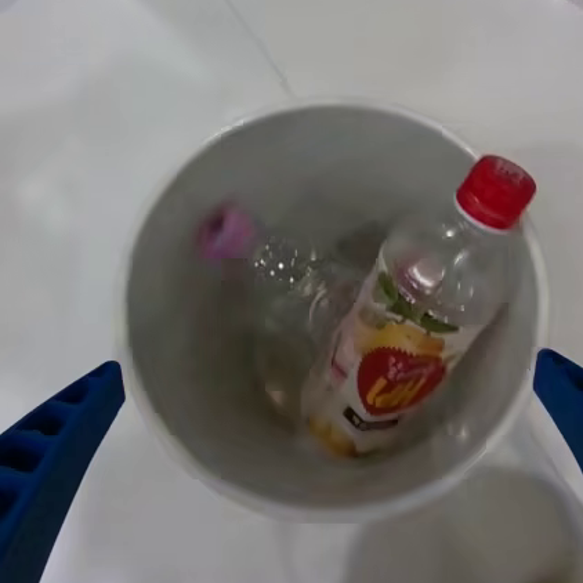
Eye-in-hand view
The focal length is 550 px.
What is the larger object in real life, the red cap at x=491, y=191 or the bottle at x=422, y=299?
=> The bottle
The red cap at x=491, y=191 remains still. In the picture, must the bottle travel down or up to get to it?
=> Up
